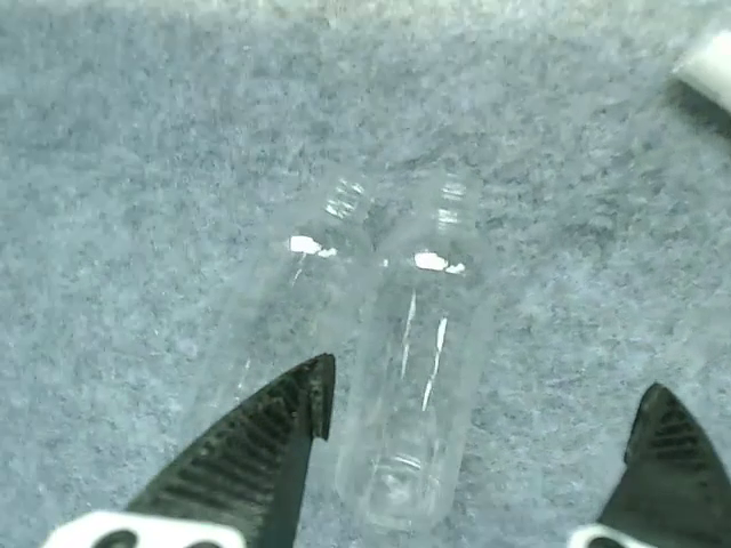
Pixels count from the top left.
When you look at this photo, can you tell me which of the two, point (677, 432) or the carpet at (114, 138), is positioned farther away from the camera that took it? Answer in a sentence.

The carpet at (114, 138), it's more distant.

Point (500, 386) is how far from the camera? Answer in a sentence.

The camera is 0.188 m from point (500, 386).

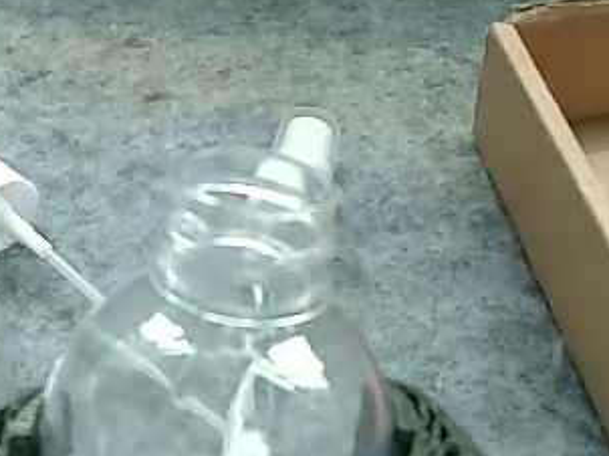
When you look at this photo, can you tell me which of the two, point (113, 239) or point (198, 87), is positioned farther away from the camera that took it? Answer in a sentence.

Point (198, 87), it's more distant.

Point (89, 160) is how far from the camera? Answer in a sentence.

The camera is 0.259 m from point (89, 160).

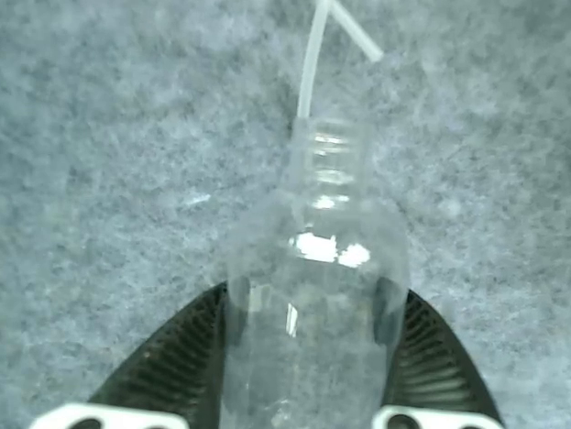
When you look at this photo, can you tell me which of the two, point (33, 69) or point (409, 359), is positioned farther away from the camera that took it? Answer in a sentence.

Point (33, 69), it's more distant.

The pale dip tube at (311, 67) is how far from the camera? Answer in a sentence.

The camera is 0.109 m from the pale dip tube at (311, 67).

